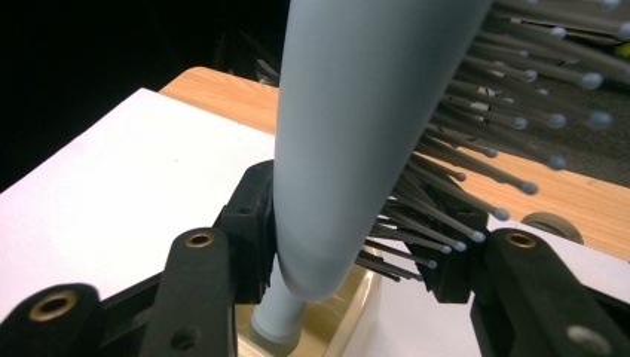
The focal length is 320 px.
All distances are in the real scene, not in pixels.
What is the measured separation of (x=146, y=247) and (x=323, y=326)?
189 mm

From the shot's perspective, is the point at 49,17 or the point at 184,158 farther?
the point at 49,17

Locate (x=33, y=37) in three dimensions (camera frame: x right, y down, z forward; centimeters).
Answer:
(-73.8, -36.8, 84.4)

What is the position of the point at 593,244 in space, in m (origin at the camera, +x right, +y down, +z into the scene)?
(0.244, 0.058, 0.280)

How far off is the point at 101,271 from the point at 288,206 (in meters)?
0.308

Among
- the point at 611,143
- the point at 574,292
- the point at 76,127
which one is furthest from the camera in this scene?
the point at 611,143

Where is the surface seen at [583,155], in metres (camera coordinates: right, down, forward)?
(0.971, -0.082, 1.158)

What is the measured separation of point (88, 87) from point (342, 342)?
46.48 inches

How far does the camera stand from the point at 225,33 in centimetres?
137.7

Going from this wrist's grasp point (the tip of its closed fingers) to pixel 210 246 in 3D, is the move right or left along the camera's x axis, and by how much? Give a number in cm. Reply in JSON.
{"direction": "left", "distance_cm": 3.1}

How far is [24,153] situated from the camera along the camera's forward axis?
91.4 centimetres

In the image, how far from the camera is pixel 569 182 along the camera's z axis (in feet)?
1.054

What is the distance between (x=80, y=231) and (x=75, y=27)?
88.7 cm

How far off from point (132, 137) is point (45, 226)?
0.456 ft

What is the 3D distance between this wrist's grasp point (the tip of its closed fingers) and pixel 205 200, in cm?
25.7

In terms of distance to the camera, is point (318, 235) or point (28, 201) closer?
point (318, 235)

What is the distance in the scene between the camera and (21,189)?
1.249ft

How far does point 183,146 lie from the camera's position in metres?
0.395

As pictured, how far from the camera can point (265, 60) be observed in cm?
151.9

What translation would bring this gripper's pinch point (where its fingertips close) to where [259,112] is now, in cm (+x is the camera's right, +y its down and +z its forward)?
(-8.6, -9.8, 33.9)

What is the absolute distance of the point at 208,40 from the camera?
1363mm

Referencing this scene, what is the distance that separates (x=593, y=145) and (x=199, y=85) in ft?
4.534

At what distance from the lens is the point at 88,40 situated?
964 mm

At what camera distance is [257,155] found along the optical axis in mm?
371

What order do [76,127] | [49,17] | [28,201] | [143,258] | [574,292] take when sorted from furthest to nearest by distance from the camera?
[76,127] → [49,17] → [28,201] → [143,258] → [574,292]

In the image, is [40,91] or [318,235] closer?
[318,235]

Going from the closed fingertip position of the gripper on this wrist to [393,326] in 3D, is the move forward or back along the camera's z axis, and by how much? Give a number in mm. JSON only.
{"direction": "forward", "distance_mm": 129}
